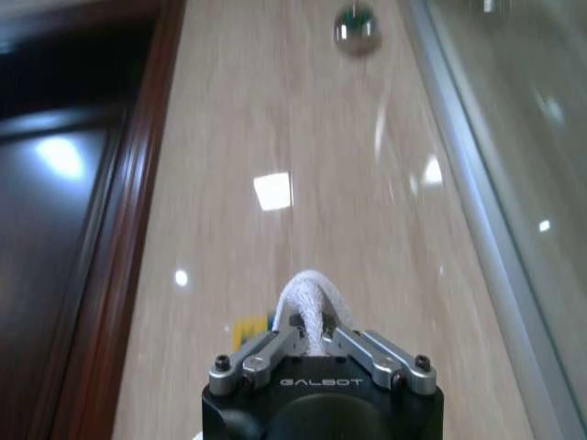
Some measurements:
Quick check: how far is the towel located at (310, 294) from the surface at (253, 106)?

31.9 centimetres

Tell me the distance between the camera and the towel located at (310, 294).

20.4 centimetres

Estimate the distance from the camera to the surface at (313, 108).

44.4 centimetres

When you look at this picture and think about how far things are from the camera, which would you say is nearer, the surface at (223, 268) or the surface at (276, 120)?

The surface at (223, 268)

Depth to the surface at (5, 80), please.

61.2 centimetres

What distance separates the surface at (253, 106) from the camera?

46.0 centimetres

